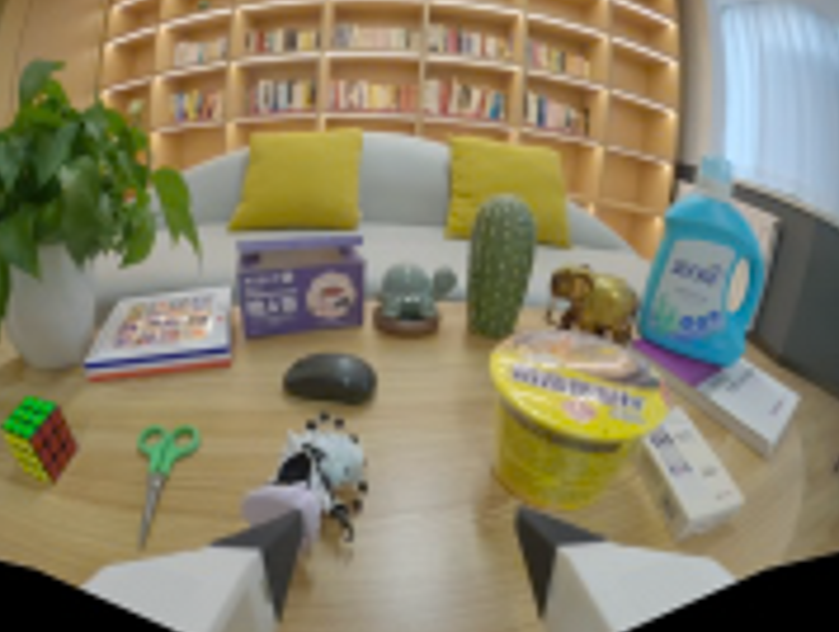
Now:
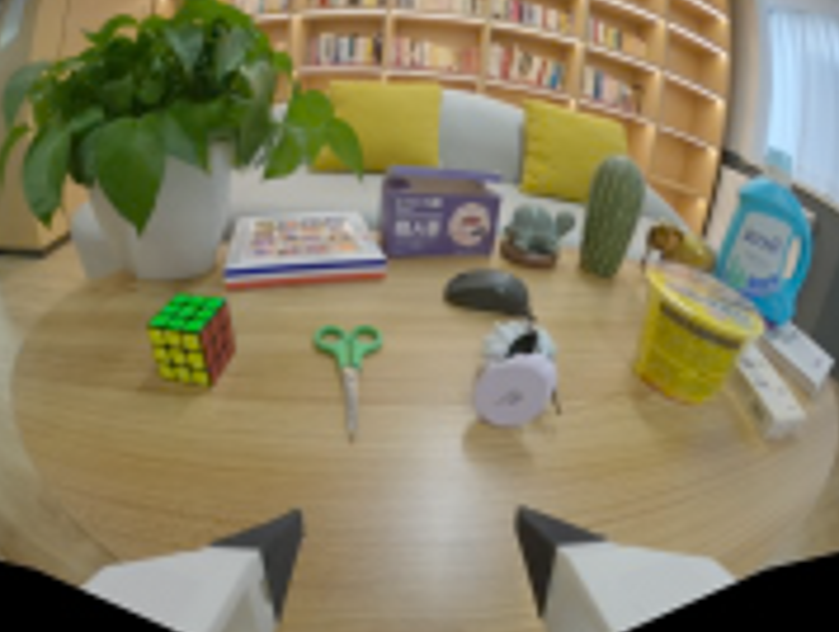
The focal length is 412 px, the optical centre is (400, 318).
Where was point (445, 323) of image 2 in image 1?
[274, 417]
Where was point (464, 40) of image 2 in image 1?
[402, 76]
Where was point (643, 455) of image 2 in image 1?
[465, 588]
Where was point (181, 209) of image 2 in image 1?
[42, 307]
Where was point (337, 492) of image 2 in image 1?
hidden
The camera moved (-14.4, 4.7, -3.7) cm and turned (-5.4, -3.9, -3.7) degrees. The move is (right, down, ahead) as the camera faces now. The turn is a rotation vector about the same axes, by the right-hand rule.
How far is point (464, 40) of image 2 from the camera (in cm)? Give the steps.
Match in image 1: (402, 76)
Lens distortion: too large to triangulate
Depth ~ 217.2 cm
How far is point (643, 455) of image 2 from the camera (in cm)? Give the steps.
Match in image 1: (465, 588)
Lens distortion: too large to triangulate
Depth ~ 27.0 cm
